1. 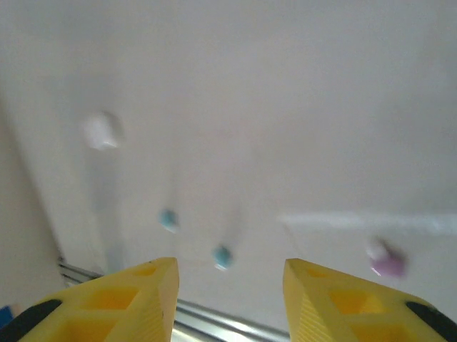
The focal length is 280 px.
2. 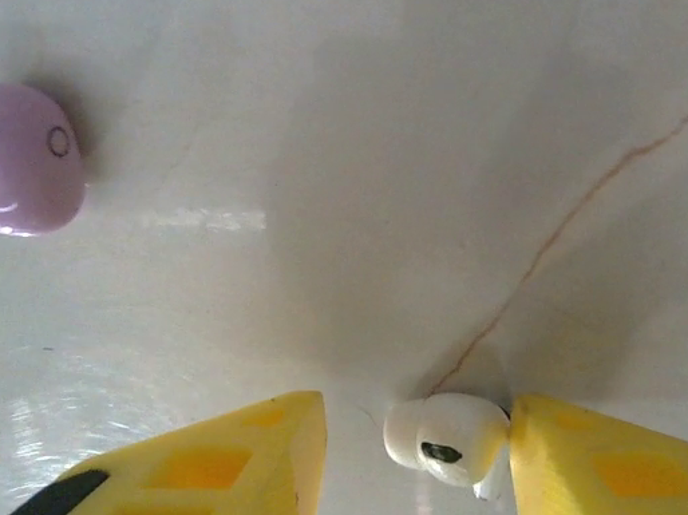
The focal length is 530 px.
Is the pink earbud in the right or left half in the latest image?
Left
